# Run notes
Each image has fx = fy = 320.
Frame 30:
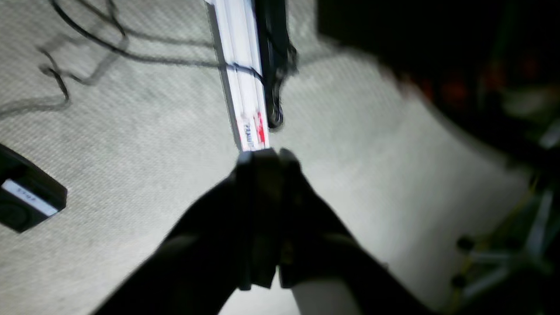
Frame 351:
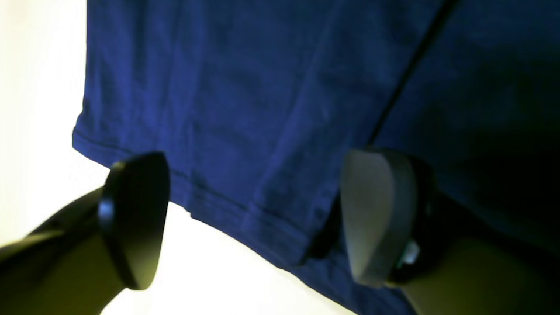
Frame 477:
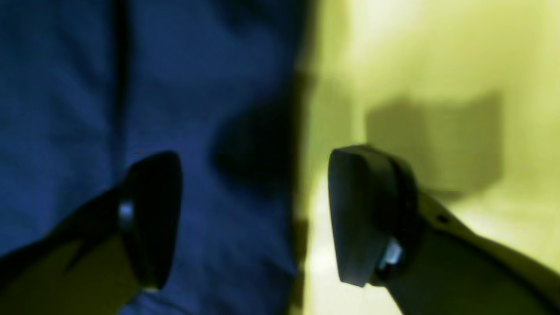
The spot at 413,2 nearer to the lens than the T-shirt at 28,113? Yes.
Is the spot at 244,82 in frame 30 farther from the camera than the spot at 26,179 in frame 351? Yes.
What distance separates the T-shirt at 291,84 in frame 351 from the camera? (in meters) About 0.174 m.
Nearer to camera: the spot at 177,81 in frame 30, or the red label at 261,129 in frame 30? The spot at 177,81 in frame 30.
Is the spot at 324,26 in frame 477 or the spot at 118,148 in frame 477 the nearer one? The spot at 324,26 in frame 477.
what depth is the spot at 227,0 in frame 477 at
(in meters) About 0.124 m.
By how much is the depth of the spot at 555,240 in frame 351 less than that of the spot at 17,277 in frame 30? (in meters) 0.509 m.
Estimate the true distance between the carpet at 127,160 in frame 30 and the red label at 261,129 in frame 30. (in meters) About 0.271 m.
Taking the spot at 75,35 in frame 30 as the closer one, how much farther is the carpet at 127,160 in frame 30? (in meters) About 0.135 m.
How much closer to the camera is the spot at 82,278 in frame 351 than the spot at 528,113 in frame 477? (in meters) 0.046 m.
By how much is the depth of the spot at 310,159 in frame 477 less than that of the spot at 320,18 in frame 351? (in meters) 0.030 m.
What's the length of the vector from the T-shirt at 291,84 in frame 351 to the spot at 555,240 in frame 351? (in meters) About 0.133 m.
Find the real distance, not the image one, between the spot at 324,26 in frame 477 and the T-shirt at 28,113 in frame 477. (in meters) About 0.152 m.
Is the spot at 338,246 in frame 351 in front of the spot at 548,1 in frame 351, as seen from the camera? No.
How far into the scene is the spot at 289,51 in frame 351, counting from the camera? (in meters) About 0.174 m.
